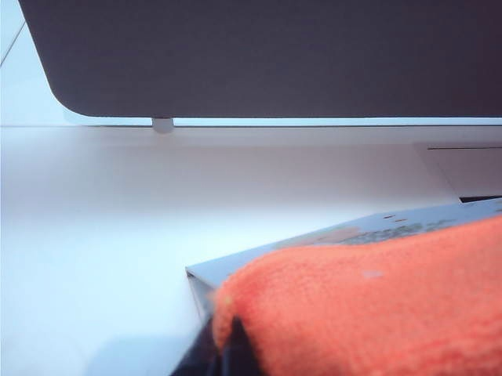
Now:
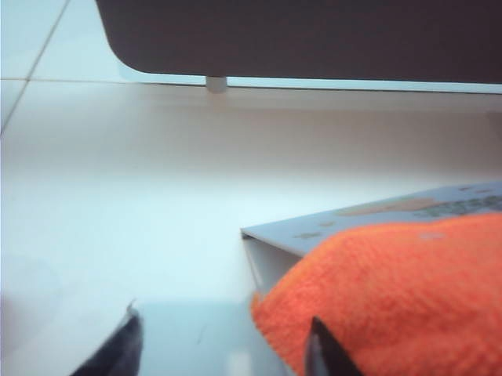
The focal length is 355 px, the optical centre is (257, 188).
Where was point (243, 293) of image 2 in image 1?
[188, 332]
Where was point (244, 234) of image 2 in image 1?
[188, 273]
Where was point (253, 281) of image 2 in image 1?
[198, 318]
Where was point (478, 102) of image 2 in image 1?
[407, 134]
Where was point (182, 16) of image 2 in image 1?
[123, 65]
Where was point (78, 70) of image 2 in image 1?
[21, 114]
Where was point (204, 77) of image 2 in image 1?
[150, 119]
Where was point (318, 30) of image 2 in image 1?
[255, 76]
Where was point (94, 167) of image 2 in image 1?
[36, 213]
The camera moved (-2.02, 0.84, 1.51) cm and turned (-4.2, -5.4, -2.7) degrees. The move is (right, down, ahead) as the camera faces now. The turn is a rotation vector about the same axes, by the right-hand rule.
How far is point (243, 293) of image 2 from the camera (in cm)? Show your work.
In image 1: (188, 332)
Lens distortion: small
With the camera's turn undone = (188, 332) rotated by (4.2, 5.4, 2.7) degrees = (218, 298)
Disparity in x = 218 − 243 = -25 px
Pixels from centre = 218 − 257 = -39 px
Depth = (focal length × move right − pixels from centre × move ahead) ÷ disparity = (355 × (-2.02) − (-39) × 1.51) ÷ (-25) = (-717.1 − (-58.89)) ÷ (-25) = -658.21 ÷ (-25) = 26.3 cm
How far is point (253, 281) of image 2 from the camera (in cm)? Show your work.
In image 1: (198, 318)
Lens distortion: small
With the camera's turn undone = (198, 318) rotated by (4.2, 5.4, 2.7) degrees = (228, 286)
Disparity in x = 228 − 253 = -25 px
Pixels from centre = 228 − 257 = -29 px
Depth = (focal length × move right − pixels from centre × move ahead) ÷ disparity = (355 × (-2.02) − (-29) × 1.51) ÷ (-25) = (-717.1 − (-43.79)) ÷ (-25) = -673.31 ÷ (-25) = 26.9 cm
